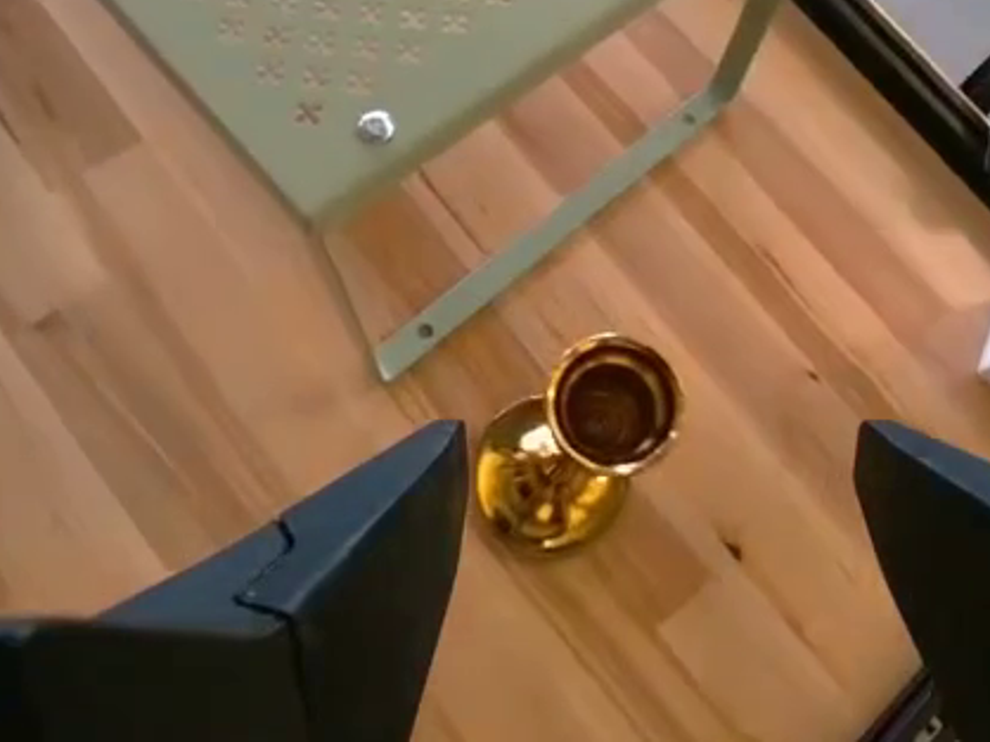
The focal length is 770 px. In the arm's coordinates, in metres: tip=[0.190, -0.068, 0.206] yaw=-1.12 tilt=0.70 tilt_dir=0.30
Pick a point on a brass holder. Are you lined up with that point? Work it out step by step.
Brass holder: at (567, 506)
Where the gripper would land if lowered straight down: (564, 528)
Error right in the image: about 0.000 m
Error up in the image: about 0.009 m
Image right, in the arm's axes = (cos(yaw), sin(yaw)) = (cos(-1.12), sin(-1.12)) = (0.436, -0.900)
Image up, in the arm's axes = (-sin(yaw), cos(yaw)) = (0.900, 0.436)
Move = error right * image right + error up * image up = 0.000 * (0.436, -0.900) + 0.009 * (0.900, 0.436) = (0.008, 0.004) m
New position = tip + move = (0.190, -0.068) + (0.008, 0.004) = (0.198, -0.064) m
Length of the move = sqrt(0.008^2 + 0.004^2) = 0.009 m
Lined up (within 0.02 m)? 0.009 < 0.02, so yes
